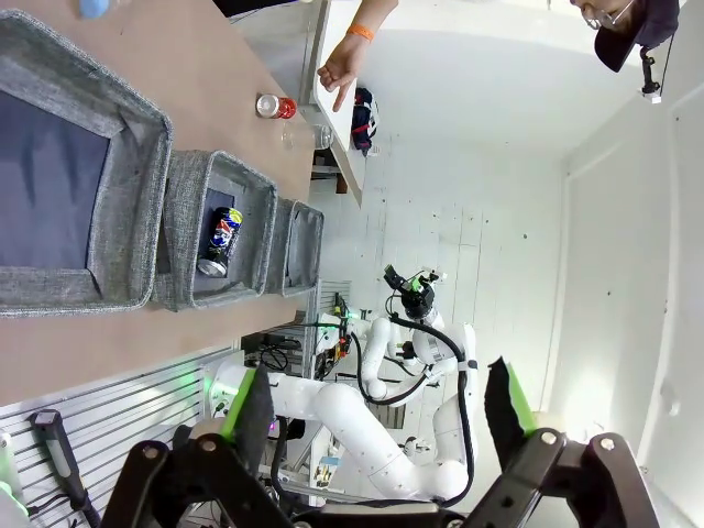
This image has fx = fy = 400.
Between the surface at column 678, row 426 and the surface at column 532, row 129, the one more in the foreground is the surface at column 678, row 426.
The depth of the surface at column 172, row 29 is 0.5 metres.
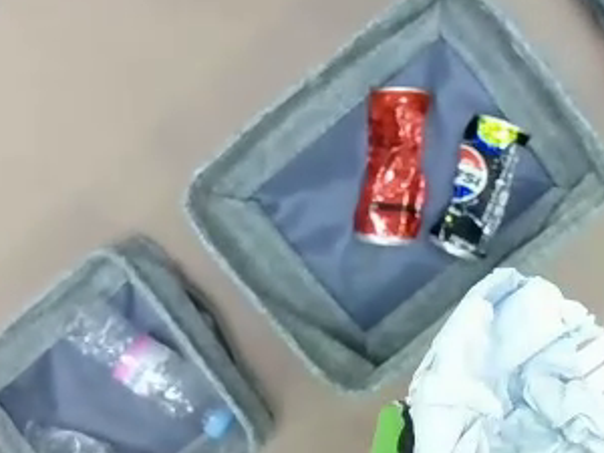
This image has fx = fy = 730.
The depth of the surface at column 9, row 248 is 0.7 metres.
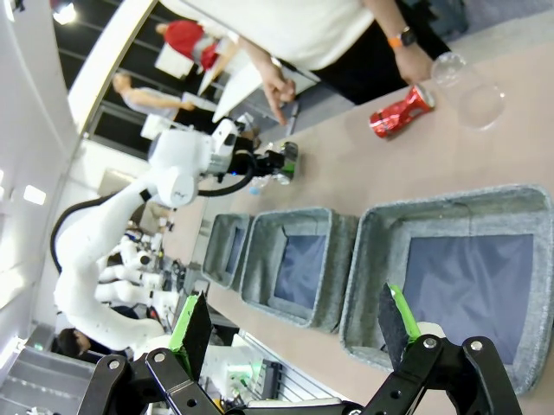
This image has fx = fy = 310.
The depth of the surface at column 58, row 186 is 4.7 metres.
